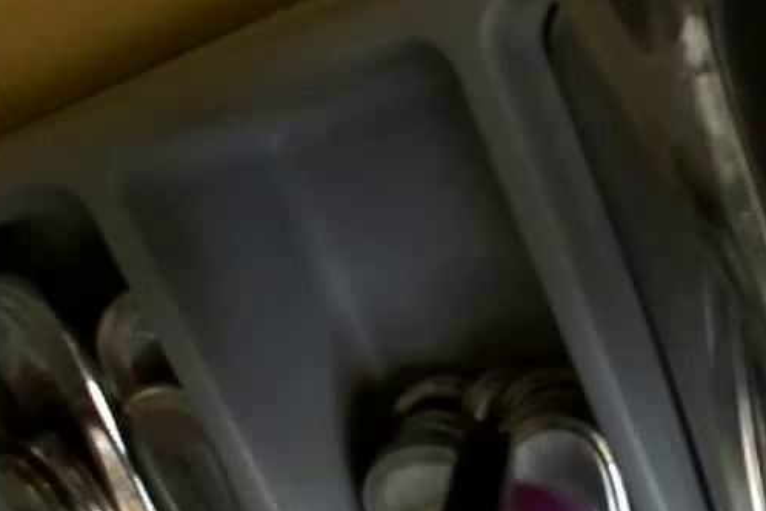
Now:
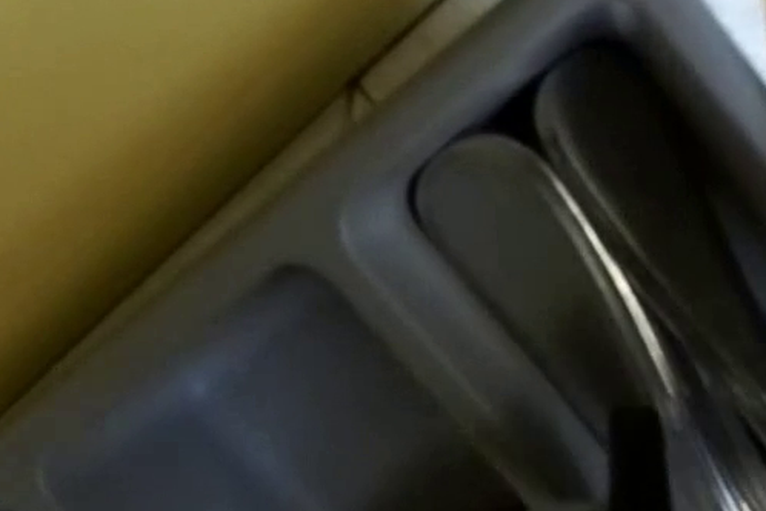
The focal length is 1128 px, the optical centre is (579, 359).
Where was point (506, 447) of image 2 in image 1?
[572, 293]
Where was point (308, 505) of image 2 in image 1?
[345, 292]
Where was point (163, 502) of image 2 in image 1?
[216, 238]
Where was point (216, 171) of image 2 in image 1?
out of view
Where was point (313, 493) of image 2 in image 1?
[353, 282]
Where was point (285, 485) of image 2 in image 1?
[329, 265]
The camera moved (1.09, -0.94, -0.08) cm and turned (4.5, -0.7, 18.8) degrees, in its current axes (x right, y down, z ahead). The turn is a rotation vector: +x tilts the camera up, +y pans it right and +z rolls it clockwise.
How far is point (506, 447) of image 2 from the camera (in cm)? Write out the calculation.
Same point in image 1: (572, 293)
Lens distortion: small
With the camera's turn undone = (572, 293) rotated by (-4.5, 0.7, -18.8) degrees = (579, 384)
Disparity in x = 579 - 506 = 73 px
Pixels from centre = 579 - 579 = 0 px
Depth = (focal length × move right - pixels from centre × move ahead) / disparity = (1128 × 1.09 - 0 × (-0.08)) / 73 = (1229.52 - 0) / 73 = 1229.52 / 73 = 16.8 cm
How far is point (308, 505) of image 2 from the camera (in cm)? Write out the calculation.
Same point in image 1: (345, 292)
Lens distortion: small
With the camera's turn undone = (345, 292) rotated by (-4.5, 0.7, -18.8) degrees = (364, 456)
Disparity in x = 364 - 308 = 56 px
Pixels from centre = 364 - 579 = -215 px
Depth = (focal length × move right - pixels from centre × move ahead) / disparity = (1128 × 1.09 - (-215) × (-0.08)) / 56 = (1229.52 - 17.2) / 56 = 1212.32 / 56 = 21.6 cm
